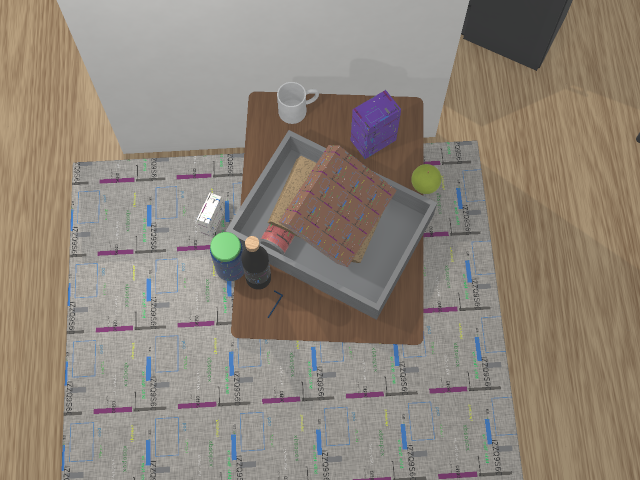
Prompt: Compute the norm of the vector from point (186,53) to the jar located at (227,256).
Response: About 0.74 m.

Prompt: What depth would a depth sensor at the camera report for the mug located at (293,102)?
Response: About 2.39 m.

Prompt: From the viewpoint of this shot, is point (186,53) under 3.2 m away? Return a boolean.
Response: True

Prompt: What is the distance between the camera and the jar located at (227,256)?
Response: About 2.09 m.

Prompt: I want to know how far the box located at (375,124) is from the camera.
Response: About 2.19 m.

Prompt: Say the depth of point (38,194).
Response: About 3.04 m.

